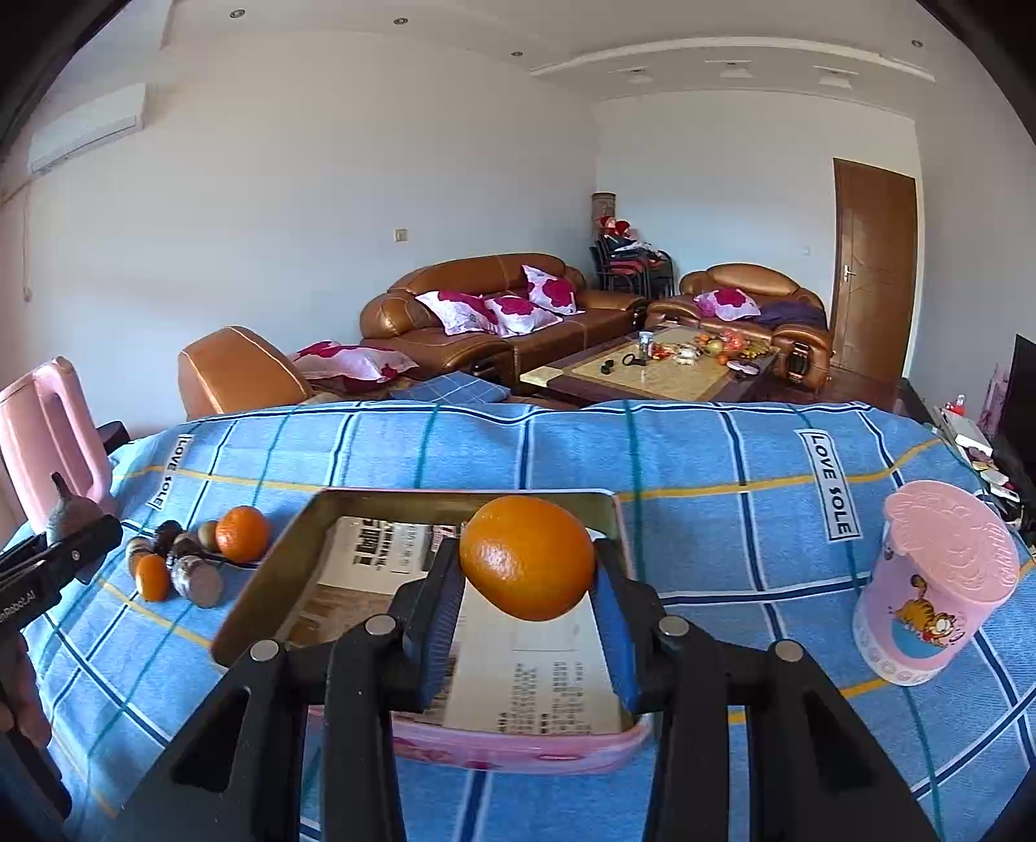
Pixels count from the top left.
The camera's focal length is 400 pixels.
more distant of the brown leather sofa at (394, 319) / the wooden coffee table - the brown leather sofa
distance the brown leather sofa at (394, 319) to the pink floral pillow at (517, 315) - 754mm
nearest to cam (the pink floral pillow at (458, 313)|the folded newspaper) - the folded newspaper
